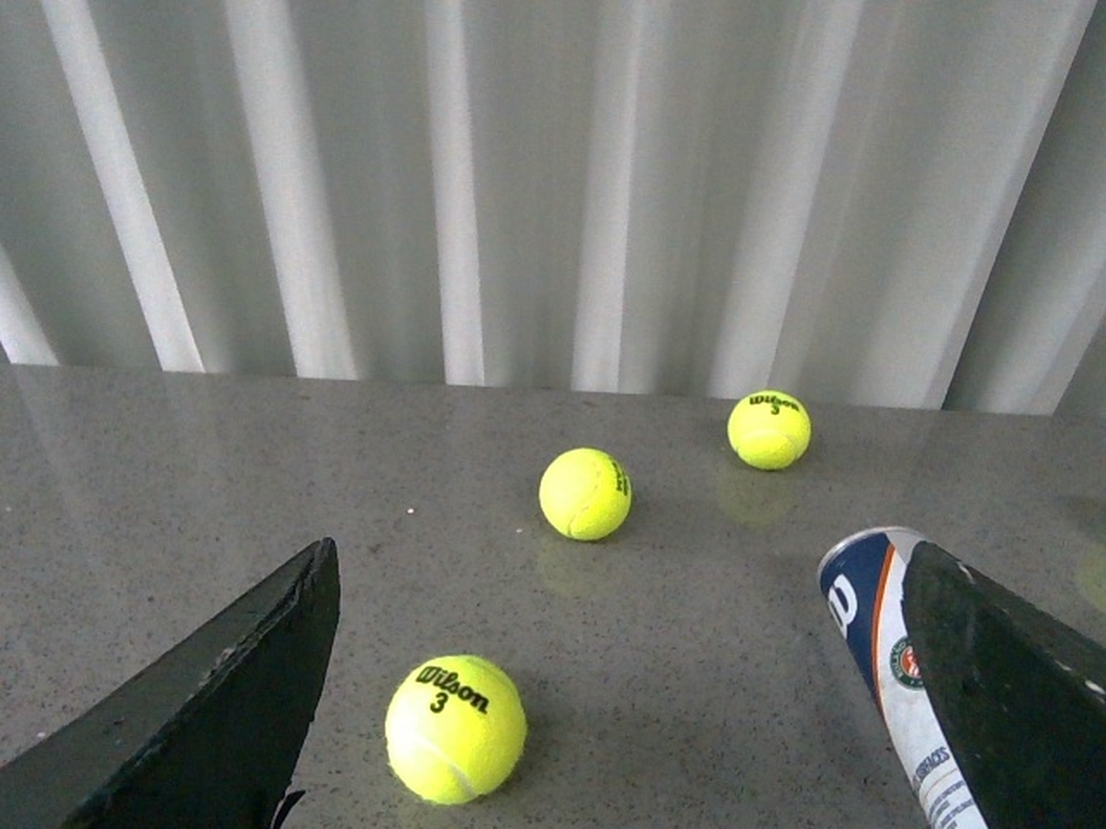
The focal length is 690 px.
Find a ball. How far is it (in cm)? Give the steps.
Pixel: (457, 727)
Edges: (384, 730), (527, 730)
Span in the image = 527 − 384 = 143 px
True span ≈ 6.9 cm
Distance from the camera = focal length × true span / span in the image = 690 × 6.9 / 143 = 33.3 cm
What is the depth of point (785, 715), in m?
0.394
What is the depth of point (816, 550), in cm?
51.9
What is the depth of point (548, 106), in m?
0.582
